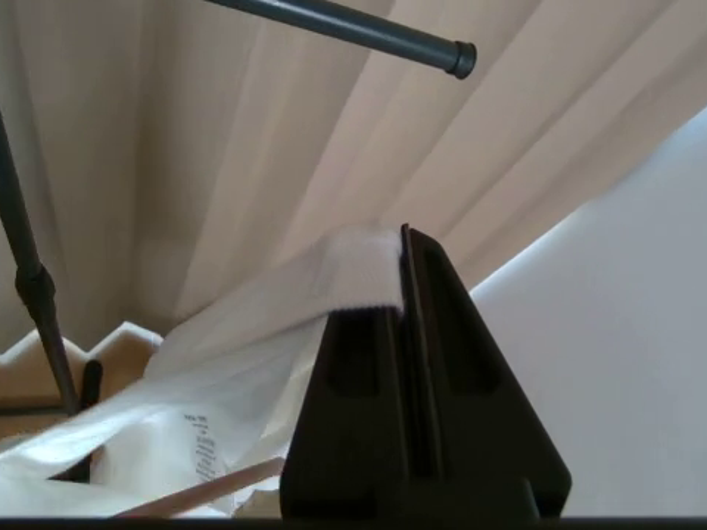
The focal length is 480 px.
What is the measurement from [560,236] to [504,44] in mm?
582

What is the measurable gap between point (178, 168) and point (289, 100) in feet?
0.729

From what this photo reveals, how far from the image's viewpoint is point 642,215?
913 mm

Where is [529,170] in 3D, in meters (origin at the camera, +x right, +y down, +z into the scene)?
(0.324, -0.176, 0.881)

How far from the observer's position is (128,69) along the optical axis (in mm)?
629

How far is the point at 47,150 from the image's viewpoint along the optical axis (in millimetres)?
649

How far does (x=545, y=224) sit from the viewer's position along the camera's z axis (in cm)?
106.8

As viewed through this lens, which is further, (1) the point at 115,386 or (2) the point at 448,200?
(1) the point at 115,386

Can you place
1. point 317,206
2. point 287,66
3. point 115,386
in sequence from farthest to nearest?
point 115,386 → point 317,206 → point 287,66

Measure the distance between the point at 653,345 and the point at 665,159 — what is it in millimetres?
345

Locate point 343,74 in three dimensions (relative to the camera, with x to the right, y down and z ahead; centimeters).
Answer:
(-1.4, -25.4, 63.5)

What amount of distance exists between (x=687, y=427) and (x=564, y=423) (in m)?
0.253

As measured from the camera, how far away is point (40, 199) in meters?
0.719

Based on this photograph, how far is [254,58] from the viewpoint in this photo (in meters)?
0.594

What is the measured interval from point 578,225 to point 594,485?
535 mm

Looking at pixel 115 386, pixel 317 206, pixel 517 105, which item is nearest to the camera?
pixel 517 105

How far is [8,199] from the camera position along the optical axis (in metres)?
0.372

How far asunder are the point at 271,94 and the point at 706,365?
0.822 meters

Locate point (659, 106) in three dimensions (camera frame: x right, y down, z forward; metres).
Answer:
(0.502, -0.261, 0.777)

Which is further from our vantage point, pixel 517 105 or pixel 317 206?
pixel 317 206

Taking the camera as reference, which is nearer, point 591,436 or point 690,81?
point 690,81

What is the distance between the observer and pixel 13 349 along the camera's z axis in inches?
43.83

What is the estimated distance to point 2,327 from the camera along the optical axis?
104.8 centimetres
